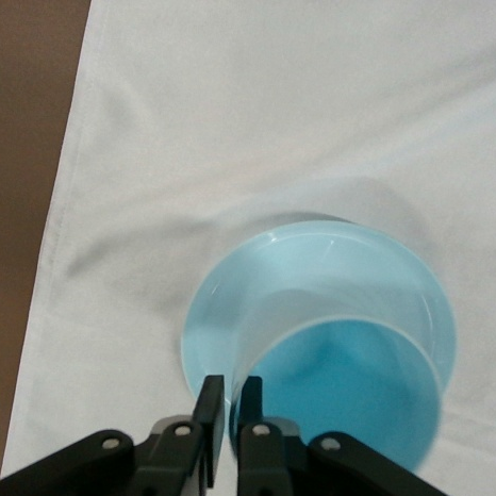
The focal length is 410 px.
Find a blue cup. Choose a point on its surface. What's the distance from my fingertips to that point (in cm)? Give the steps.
Where the fingertips would meet: at (231, 416), depth ~ 16.4 cm
Blue cup: at (326, 309), depth ~ 27.2 cm
Forward = object depth - fingertip depth = 27.2 - 16.4 = 10.8 cm
Right of the fingertips ~ 5.5 cm
Down from the fingertips ~ -3.0 cm
Straight-line distance = sqrt(forward**2 + right**2 + down**2) = sqrt(10.8**2 + 5.5**2 + (-3.0)**2) = 12.5 cm
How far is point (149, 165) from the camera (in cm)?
26.5
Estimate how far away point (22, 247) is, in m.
0.285
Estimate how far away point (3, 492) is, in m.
0.092
